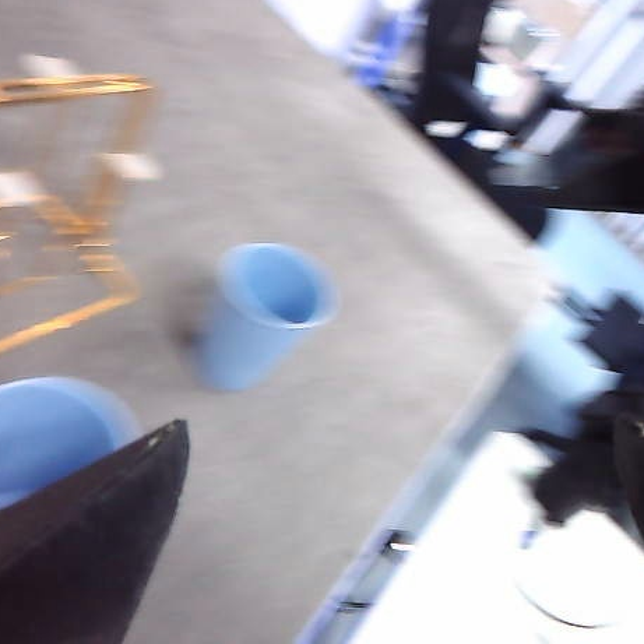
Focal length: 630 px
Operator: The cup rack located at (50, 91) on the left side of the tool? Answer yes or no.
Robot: yes
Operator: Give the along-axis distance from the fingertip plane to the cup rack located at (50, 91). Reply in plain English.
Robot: Only counting the approach direction, the cup rack located at (50, 91) is forward of the fingertip plane by 0.286 meters.
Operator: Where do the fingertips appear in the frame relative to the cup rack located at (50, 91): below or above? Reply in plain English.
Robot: The fingertips appear below the cup rack located at (50, 91) in the frame.
